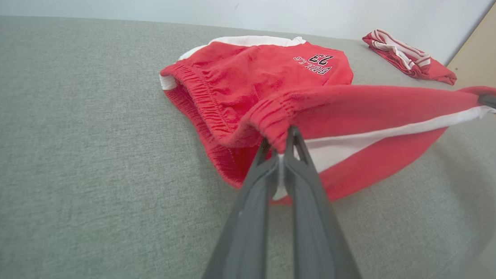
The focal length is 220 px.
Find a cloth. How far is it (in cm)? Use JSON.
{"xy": [415, 63], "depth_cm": 45.8}
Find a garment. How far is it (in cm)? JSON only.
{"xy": [247, 87], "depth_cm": 22.9}
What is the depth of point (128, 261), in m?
0.125
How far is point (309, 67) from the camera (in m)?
0.327
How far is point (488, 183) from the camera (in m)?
0.293
